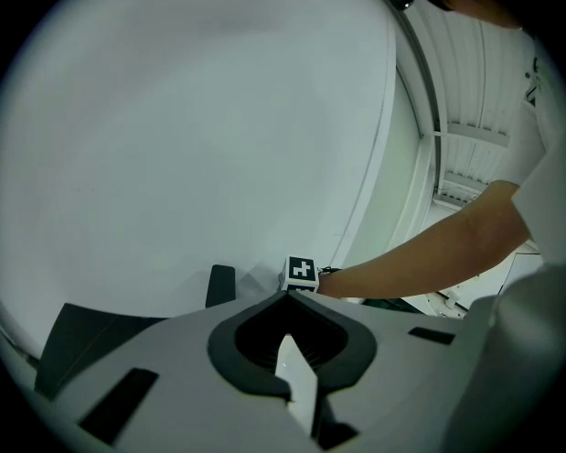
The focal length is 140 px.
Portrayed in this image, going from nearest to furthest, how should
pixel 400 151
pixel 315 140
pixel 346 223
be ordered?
pixel 315 140, pixel 346 223, pixel 400 151

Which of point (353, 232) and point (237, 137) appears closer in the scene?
point (237, 137)

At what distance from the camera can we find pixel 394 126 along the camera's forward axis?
785 mm

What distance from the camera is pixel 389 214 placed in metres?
1.246

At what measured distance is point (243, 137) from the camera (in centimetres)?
20.8

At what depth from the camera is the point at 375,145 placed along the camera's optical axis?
1.286 ft

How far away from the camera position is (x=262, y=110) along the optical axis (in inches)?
7.98

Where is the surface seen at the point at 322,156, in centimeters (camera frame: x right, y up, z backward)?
(9.5, 16.8, -30.5)

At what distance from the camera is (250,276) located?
1.051ft

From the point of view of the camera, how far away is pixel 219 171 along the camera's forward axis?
0.211m

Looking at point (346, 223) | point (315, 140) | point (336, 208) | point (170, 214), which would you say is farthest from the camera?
point (346, 223)

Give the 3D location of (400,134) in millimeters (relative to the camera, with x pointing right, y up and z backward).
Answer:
(1062, 833, -879)

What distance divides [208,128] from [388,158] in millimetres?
1221

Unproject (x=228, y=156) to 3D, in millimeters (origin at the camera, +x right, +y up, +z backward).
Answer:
(-92, 116, -208)

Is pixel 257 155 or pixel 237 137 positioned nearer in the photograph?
pixel 237 137

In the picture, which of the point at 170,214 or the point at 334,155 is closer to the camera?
the point at 170,214

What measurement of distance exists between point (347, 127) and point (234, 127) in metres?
0.306

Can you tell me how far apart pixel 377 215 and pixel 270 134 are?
1163mm

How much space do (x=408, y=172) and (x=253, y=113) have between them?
1955 millimetres

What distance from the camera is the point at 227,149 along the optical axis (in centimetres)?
20.3

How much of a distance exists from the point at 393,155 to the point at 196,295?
150.1 cm

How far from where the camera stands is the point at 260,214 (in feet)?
0.911

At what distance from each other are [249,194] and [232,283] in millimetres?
162
